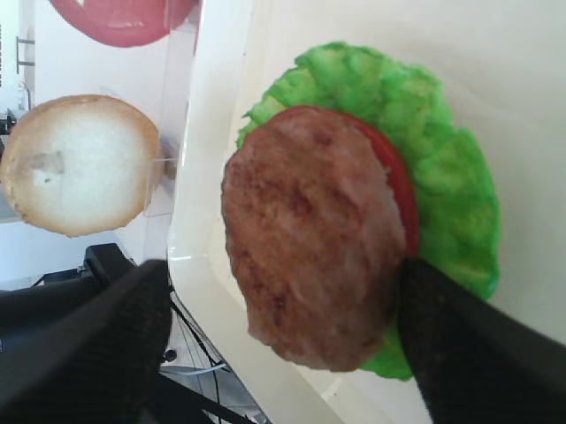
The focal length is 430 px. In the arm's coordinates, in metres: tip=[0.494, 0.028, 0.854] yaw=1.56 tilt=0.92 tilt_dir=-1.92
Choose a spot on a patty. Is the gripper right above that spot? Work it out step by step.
Patty: at (310, 256)
Where the gripper would land: (301, 281)
Offset right in the image: about 0.003 m
Offset up in the image: about 0.008 m
Image right, in the arm's axes = (cos(yaw), sin(yaw)) = (cos(1.56), sin(1.56)) = (0.011, 1.000)
Image up, in the arm's axes = (-sin(yaw), cos(yaw)) = (-1.000, 0.011)
Move = offset right * image right + offset up * image up = 0.003 * (0.011, 1.000) + 0.008 * (-1.000, 0.011) = (-0.008, 0.003) m
Goal = tip + move = (0.494, 0.028) + (-0.008, 0.003) = (0.486, 0.031) m
Distance to move = sqrt((-0.008)^2 + 0.003^2) = 0.009 m
Lined up (within 0.02 m)? 0.009 < 0.02, so yes
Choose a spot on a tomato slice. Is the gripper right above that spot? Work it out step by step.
Tomato slice: at (399, 180)
Where the gripper would land: (301, 281)
Offset right in the image: about 0.012 m
Offset up in the image: about 0.029 m
Image right, in the arm's axes = (cos(yaw), sin(yaw)) = (cos(1.56), sin(1.56)) = (0.011, 1.000)
Image up, in the arm's axes = (-sin(yaw), cos(yaw)) = (-1.000, 0.011)
Move = offset right * image right + offset up * image up = 0.012 * (0.011, 1.000) + 0.029 * (-1.000, 0.011) = (-0.029, 0.012) m
Goal = tip + move = (0.494, 0.028) + (-0.029, 0.012) = (0.465, 0.040) m
Distance to move = sqrt((-0.029)^2 + 0.012^2) = 0.031 m
Lined up (within 0.02 m)? 0.031 >= 0.02, so no
